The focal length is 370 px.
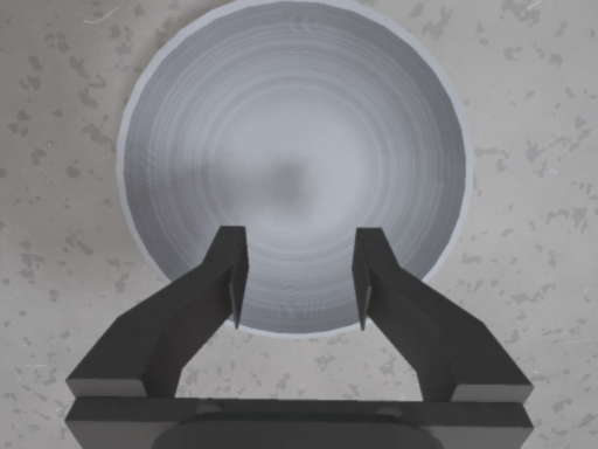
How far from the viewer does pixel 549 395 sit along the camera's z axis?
0.246m

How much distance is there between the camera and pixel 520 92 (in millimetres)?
176

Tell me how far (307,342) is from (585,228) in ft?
0.551

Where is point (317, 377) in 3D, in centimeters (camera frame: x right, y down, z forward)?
(1.2, 9.9, 24.3)

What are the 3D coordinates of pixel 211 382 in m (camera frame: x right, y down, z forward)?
(-0.057, 0.104, 0.246)

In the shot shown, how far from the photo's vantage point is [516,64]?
0.172m

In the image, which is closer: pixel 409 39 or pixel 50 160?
pixel 409 39

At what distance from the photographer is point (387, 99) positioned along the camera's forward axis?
16.5 cm

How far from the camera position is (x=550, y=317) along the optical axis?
223 millimetres

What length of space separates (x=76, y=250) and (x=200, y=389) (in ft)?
0.389

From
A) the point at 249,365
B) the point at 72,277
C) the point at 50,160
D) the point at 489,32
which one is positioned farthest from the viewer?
the point at 249,365

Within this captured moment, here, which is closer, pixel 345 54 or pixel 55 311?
pixel 345 54

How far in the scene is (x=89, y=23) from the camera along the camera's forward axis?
16.8 cm

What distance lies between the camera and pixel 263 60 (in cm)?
16.0

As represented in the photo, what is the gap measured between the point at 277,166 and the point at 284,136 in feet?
0.051

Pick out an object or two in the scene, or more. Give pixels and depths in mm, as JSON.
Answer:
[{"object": "bowl", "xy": [294, 154], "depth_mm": 185}]

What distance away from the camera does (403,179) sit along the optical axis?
0.181 m

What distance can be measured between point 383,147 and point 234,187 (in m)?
0.077
